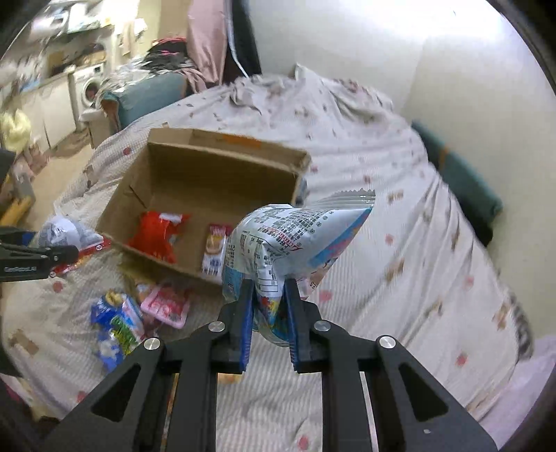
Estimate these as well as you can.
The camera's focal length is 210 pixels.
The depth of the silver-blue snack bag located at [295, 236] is 10 centimeters.
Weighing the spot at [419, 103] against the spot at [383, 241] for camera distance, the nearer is the spot at [383, 241].
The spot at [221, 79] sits 101 centimeters from the camera.
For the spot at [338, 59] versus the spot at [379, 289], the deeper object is the spot at [338, 59].
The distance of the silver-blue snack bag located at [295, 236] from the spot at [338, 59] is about 173 centimeters.
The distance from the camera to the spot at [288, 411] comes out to 20 centimeters.
